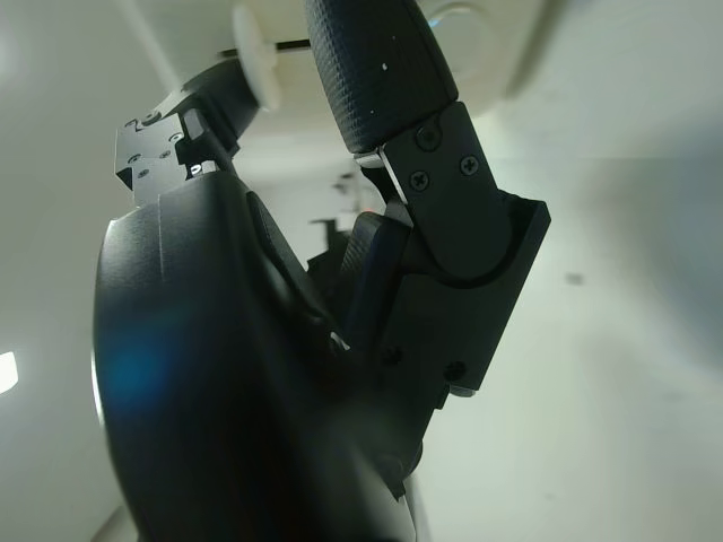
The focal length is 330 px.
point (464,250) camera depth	7.4 centimeters
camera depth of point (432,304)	7.6 centimeters
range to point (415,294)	7.5 centimeters
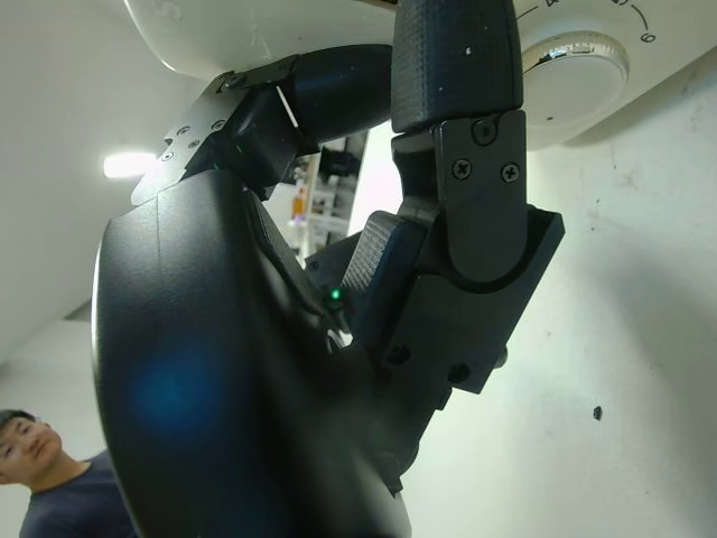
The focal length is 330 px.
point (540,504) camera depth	11.8 centimeters
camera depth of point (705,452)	7.4 centimeters
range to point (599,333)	10.2 centimeters
